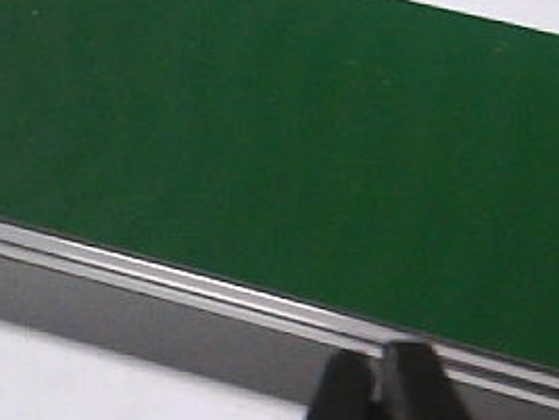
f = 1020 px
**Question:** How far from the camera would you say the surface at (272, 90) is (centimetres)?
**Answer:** about 38.2cm

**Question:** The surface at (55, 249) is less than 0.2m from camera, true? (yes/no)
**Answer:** no

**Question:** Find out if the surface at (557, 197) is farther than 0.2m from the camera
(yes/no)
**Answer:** yes

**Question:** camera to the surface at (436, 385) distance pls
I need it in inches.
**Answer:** about 4.0in

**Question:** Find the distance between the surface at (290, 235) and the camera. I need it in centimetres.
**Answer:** about 34.4cm

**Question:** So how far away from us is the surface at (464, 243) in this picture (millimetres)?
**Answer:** about 340mm

